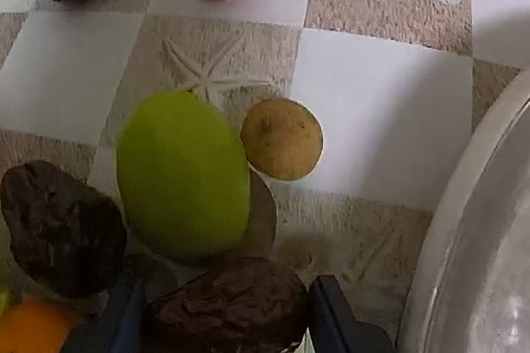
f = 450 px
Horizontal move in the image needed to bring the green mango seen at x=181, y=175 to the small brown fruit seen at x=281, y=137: right.
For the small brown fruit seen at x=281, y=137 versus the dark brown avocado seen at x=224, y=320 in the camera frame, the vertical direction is up.
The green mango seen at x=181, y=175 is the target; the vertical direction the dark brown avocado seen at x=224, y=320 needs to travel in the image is up.
